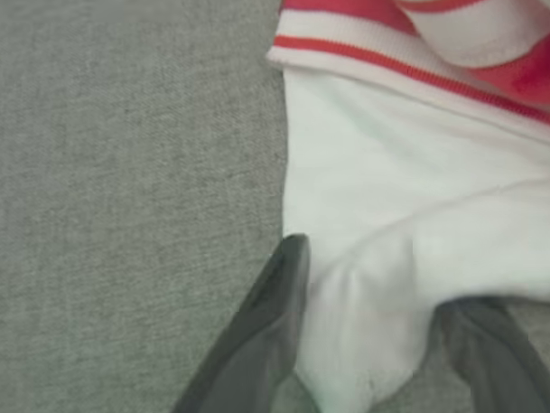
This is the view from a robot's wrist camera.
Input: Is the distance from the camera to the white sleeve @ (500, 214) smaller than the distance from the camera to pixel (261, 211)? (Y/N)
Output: Y
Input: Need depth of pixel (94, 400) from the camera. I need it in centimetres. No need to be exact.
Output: About 11 centimetres from the camera.
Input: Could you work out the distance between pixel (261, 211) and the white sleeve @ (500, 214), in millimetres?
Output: Looks like 59 millimetres.
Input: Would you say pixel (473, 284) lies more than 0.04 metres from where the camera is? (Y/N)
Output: Y
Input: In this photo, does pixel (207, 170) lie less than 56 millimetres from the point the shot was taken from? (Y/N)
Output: N
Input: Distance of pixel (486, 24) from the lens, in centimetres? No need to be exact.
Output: Its depth is about 9 centimetres.
